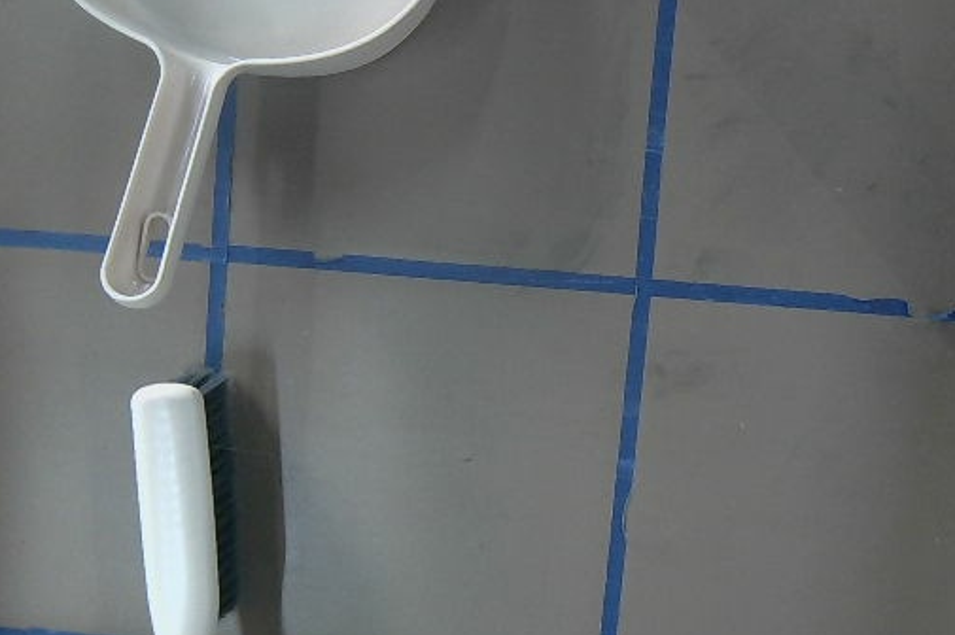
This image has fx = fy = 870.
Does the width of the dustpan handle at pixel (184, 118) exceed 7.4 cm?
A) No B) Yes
A
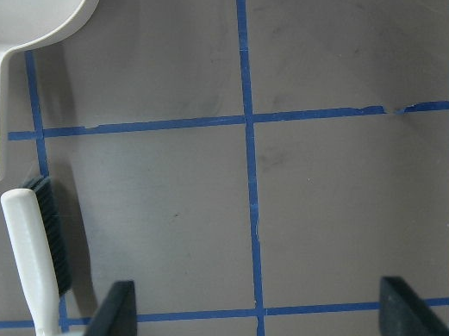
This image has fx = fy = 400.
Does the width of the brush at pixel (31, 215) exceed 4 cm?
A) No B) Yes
B
